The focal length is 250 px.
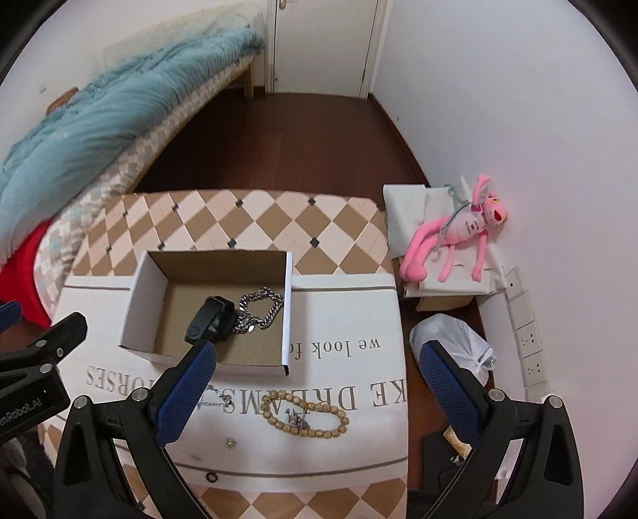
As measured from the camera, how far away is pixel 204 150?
1.221 meters

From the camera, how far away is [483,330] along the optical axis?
0.692m

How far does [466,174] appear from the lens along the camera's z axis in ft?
2.526

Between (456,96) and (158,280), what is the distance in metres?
1.176

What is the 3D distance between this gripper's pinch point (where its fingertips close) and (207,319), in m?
0.151

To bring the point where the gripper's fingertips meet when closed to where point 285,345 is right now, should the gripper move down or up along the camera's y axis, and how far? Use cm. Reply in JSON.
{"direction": "down", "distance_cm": 2.8}

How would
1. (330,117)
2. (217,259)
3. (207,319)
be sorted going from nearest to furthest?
(207,319), (217,259), (330,117)

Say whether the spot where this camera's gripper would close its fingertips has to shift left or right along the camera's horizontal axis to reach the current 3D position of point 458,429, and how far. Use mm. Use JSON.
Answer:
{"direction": "right", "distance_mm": 50}

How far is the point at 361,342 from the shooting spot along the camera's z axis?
0.939 feet

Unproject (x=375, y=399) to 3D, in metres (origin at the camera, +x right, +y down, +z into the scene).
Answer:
(0.067, 0.146, 0.250)

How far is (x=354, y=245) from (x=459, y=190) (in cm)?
65.8

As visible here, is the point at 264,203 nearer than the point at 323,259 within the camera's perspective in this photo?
No

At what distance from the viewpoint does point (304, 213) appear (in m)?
0.385

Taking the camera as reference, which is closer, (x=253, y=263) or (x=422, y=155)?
(x=253, y=263)

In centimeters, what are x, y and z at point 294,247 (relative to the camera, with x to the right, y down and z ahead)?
(-3.1, -3.4, 34.9)

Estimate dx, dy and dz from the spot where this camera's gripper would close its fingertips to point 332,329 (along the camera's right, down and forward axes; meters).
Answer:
(0.018, 0.034, 0.163)

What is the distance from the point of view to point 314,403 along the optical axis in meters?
0.240

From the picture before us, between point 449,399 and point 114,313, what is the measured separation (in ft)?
1.293

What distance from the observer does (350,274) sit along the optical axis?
13.18 inches

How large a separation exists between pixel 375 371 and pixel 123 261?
409 mm

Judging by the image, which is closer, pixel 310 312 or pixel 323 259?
pixel 310 312

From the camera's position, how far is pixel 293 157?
122.0 centimetres

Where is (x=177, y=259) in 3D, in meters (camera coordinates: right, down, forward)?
(-0.166, -0.014, 0.259)

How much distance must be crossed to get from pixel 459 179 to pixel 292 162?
820 mm

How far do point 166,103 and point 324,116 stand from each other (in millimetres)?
1304

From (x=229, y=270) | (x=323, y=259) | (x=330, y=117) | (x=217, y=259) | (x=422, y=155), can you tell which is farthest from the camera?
(x=330, y=117)

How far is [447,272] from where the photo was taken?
65.4 cm
